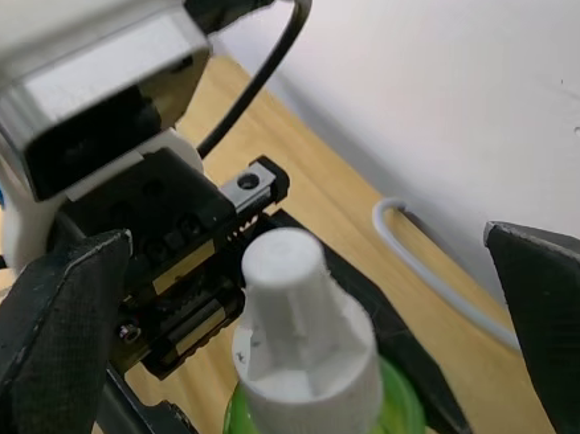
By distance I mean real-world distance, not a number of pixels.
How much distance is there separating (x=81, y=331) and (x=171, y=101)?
56 mm

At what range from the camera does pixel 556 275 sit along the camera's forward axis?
0.083 m

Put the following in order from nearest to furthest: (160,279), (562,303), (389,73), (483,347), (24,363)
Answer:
(24,363) → (562,303) → (160,279) → (483,347) → (389,73)

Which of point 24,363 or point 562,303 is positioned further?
point 562,303

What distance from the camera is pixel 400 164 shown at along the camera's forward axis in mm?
453

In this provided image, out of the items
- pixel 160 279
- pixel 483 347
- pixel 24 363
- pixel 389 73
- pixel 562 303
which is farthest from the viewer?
pixel 389 73

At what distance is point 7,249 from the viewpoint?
14.6 cm

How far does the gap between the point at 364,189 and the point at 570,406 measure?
0.321 meters

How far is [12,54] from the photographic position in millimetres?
81

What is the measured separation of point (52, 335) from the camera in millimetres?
68

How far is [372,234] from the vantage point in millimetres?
367

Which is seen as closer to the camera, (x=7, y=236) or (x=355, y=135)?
(x=7, y=236)

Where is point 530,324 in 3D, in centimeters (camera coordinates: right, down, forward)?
(4.2, 1.9, 9.2)

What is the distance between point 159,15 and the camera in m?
0.092

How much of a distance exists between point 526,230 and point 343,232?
27.7 cm

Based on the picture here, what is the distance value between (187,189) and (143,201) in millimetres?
11

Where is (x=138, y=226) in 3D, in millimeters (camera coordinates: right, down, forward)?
(-37, 3, 125)

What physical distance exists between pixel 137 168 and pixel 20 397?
0.264 ft

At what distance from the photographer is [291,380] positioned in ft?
0.322

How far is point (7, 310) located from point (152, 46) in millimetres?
50

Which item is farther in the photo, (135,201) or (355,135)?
(355,135)

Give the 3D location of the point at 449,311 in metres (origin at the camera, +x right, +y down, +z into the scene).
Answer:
(0.094, 0.056, 0.312)

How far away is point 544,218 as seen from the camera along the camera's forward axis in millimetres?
348
